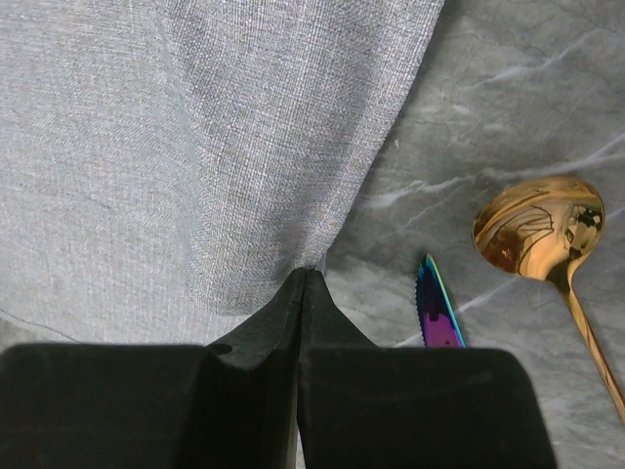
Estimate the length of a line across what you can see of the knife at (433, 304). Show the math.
Physical size ~ 1.4 cm
Edge pixels: (417, 310), (449, 299)
Apparent size = sqrt((449 - 417)**2 + (310 - 299)**2) = 34 px
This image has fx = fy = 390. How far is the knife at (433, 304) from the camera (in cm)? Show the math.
Depth = focal length * physical size / apparent size = 390 * 1.4 / 34 = 16.1 cm
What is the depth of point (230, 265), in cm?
16.1
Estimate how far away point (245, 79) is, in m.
0.127
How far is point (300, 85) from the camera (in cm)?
12.2
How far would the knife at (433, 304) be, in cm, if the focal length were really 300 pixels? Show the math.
Depth = focal length * physical size / apparent size = 300 * 1.4 / 34 = 12.4 cm
